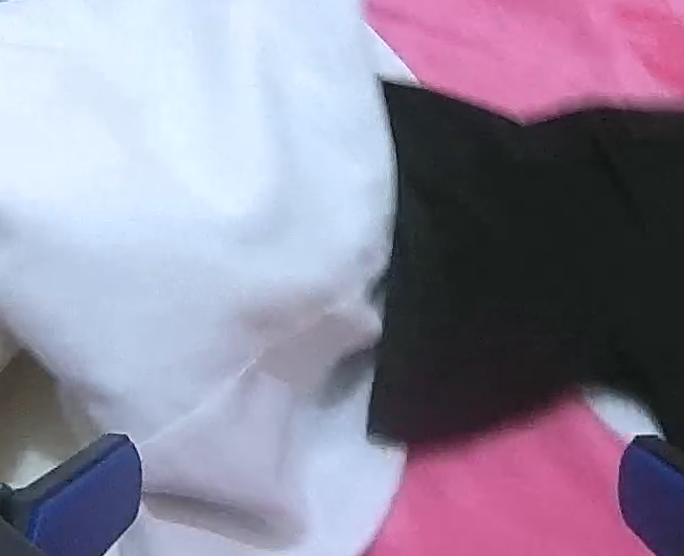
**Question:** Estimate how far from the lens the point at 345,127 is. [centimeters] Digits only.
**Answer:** 27.0

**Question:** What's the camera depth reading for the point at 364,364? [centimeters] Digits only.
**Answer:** 27.9

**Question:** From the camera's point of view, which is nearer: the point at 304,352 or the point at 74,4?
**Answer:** point at 304,352

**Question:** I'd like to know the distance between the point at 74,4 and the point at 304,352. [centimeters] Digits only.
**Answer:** 16.8

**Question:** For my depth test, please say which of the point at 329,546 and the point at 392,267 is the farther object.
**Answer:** point at 392,267

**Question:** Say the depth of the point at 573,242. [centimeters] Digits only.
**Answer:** 33.4

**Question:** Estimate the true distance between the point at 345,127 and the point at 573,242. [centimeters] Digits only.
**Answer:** 12.4

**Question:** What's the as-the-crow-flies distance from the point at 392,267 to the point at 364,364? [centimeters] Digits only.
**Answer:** 3.8

